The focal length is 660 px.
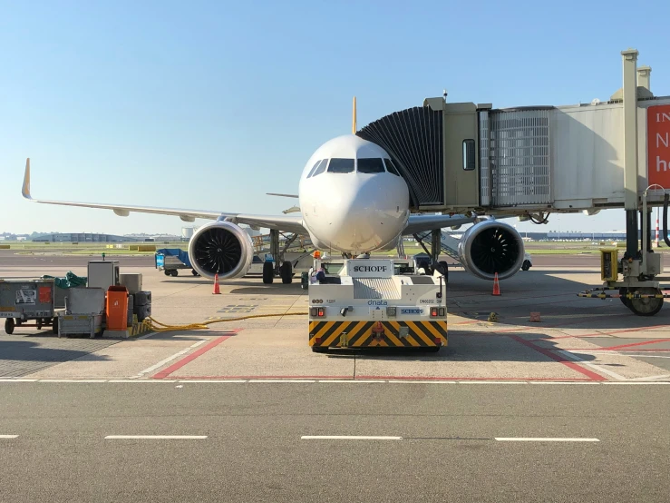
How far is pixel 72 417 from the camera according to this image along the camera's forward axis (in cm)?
649

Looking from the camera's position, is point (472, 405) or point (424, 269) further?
point (424, 269)

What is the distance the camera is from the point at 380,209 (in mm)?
13703

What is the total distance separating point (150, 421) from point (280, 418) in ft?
4.08

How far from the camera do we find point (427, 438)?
5773 millimetres

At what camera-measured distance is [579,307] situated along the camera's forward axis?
1806cm

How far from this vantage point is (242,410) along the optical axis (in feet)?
22.2

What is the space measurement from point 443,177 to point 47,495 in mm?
12991

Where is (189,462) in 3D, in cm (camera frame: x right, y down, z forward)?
(-114, 164, 510)

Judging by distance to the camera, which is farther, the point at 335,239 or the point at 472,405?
the point at 335,239

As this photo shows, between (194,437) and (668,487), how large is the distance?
3.77m

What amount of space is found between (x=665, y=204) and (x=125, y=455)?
13707mm

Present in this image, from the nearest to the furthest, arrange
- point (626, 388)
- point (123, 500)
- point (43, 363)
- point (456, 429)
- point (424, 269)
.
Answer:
1. point (123, 500)
2. point (456, 429)
3. point (626, 388)
4. point (43, 363)
5. point (424, 269)

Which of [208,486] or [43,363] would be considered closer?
[208,486]

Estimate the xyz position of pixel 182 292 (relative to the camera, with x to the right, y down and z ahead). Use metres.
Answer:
(-5.31, 1.44, 22.88)

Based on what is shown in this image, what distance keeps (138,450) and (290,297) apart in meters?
15.5

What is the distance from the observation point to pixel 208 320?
15.2m

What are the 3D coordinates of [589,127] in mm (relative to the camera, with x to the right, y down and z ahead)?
(6095, -2961, 15688)

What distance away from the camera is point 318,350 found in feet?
34.8

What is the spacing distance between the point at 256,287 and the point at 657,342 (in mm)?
16073

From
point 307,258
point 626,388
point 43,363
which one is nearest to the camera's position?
point 626,388

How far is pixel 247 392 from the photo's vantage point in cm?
764

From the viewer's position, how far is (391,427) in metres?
6.16
